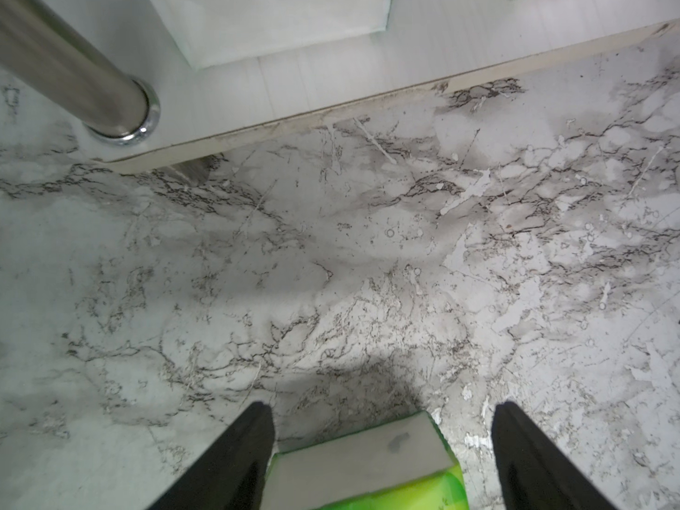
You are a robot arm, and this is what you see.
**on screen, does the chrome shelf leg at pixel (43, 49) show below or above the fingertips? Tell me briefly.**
In the camera image, the chrome shelf leg at pixel (43, 49) is above the fingertips.

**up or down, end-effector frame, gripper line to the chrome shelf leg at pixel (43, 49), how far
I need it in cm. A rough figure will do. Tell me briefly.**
9 centimeters up in the wrist view.

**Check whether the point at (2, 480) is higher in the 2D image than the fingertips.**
No.

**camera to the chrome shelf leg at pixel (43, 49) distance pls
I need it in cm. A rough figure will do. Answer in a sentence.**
It's roughly 9 centimeters from the lens.

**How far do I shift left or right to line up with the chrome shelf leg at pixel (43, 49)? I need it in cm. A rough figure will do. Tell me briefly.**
Just about 10 centimeters left.

